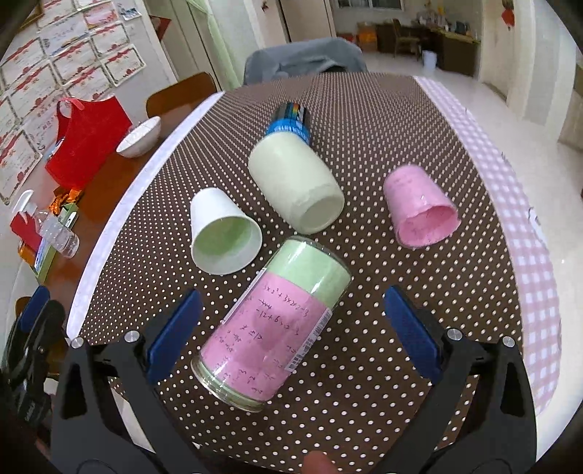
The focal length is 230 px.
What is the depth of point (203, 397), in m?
0.157
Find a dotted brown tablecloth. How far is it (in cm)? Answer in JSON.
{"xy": [364, 109], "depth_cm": 38.8}
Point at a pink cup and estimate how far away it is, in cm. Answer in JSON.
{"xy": [419, 206], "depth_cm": 17.5}
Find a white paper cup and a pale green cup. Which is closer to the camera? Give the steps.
White paper cup: at (222, 233), depth ≈ 25.0 cm
Pale green cup: at (295, 186), depth ≈ 20.7 cm
Comparison: 20.7 < 25.0
Closer: pale green cup
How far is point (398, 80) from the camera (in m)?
0.473
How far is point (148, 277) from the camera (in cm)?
25.8
